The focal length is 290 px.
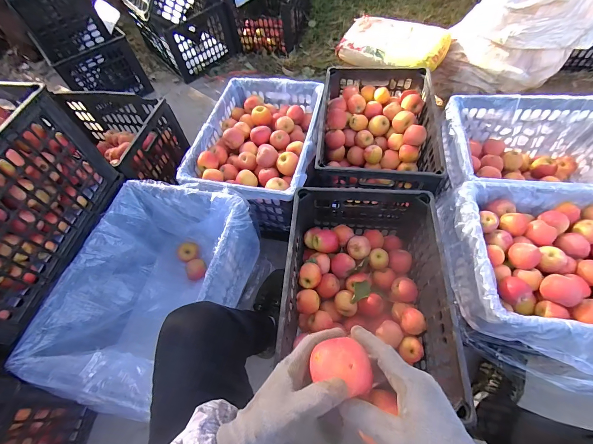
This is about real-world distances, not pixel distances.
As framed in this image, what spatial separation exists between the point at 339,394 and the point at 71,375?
1.869ft

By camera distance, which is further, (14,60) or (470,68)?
(14,60)

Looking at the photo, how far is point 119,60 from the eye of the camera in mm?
1471

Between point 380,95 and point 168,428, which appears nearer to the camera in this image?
point 168,428

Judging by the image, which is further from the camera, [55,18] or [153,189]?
[55,18]

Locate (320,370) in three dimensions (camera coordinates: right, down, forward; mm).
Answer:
(25, 153, 296)

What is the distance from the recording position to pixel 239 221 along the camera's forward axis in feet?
2.400

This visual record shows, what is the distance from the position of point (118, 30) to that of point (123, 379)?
1603mm

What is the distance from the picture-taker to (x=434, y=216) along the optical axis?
0.682m

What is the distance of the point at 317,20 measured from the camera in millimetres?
1722

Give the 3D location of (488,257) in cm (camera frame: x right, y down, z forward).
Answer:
(41.3, 7.6, 62.5)

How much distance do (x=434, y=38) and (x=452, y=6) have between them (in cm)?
83.3

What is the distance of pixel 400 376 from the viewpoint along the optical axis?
0.281 meters

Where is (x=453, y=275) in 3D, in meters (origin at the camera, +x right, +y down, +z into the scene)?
(0.387, 0.133, 0.714)

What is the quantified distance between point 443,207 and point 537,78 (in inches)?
32.64

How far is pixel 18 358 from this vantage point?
0.570 meters

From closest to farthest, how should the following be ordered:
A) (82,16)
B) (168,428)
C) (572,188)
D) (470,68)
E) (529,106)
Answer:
(168,428), (572,188), (529,106), (470,68), (82,16)

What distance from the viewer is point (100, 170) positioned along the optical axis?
78.4 centimetres

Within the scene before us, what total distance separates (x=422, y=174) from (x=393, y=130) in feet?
1.008

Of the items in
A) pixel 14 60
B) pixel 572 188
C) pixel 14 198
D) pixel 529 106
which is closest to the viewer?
pixel 14 198

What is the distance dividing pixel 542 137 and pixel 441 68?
48.7cm

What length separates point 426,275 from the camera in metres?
0.707

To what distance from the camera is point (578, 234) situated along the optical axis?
67.2cm
